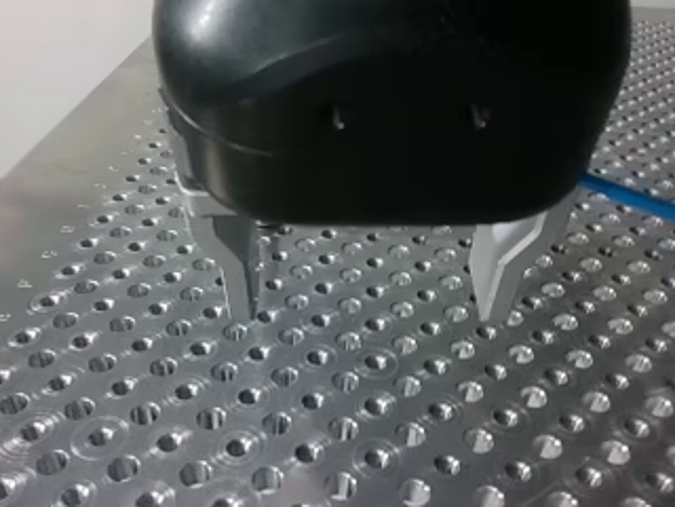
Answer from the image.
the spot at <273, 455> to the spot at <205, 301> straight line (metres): 0.077
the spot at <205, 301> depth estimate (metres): 0.240
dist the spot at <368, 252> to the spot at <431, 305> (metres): 0.042
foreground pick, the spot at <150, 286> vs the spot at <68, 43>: spot at <150, 286>
